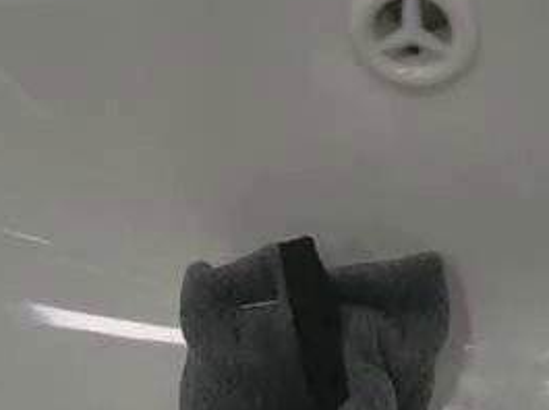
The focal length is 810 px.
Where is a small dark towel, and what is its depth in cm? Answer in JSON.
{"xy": [330, 398], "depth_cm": 18.3}
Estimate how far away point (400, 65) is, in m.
0.183
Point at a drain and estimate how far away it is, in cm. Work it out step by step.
Location: (413, 27)
Opposite edges: (351, 27), (475, 27)
Size in the image = 475 - 351 = 124 px
Physical size ≈ 2.8 cm
Distance from the camera = focal length × physical size / size in the image = 810 × 2.8 / 124 = 18.3 cm
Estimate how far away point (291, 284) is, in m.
0.190
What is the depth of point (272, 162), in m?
0.211
